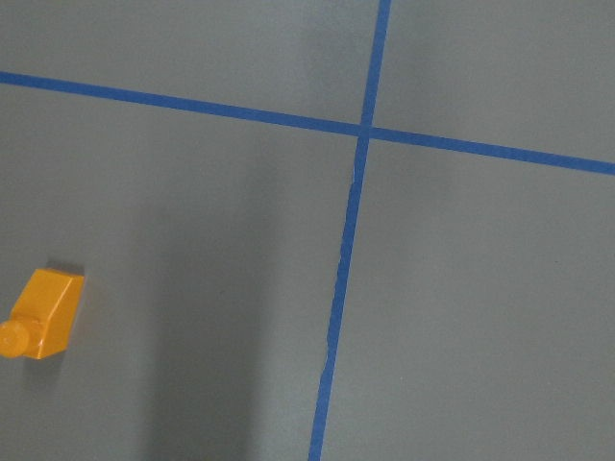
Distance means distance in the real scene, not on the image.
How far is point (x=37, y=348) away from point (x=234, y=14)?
approx. 0.314 m

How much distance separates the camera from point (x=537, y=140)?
approx. 0.380 m

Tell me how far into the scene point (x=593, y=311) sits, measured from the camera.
approx. 0.373 m

